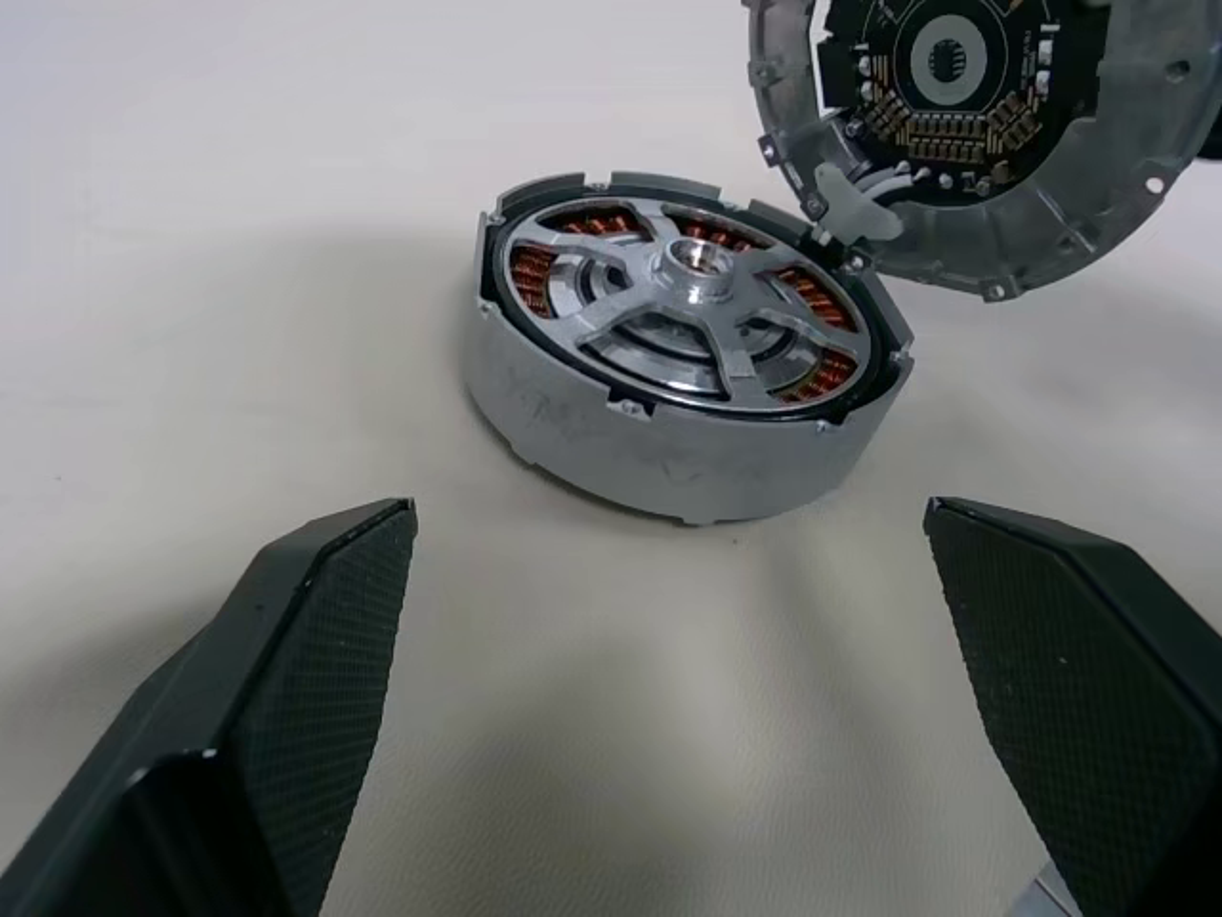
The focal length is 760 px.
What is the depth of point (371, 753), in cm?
10.1
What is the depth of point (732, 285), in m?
0.164
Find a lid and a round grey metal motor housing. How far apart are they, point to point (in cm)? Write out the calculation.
Lid: pixel (986, 142), depth: about 13.5 cm
Round grey metal motor housing: pixel (592, 373), depth: about 13.7 cm
Offset in the image plane: about 8.2 cm
Depth offset = 13.7 - 13.5 = 0.2 cm
Distance = sqrt(offset in the image plane^2 + depth offset^2) = sqrt(8.2^2 + 0.2^2) = 8.2 cm
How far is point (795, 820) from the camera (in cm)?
11.1
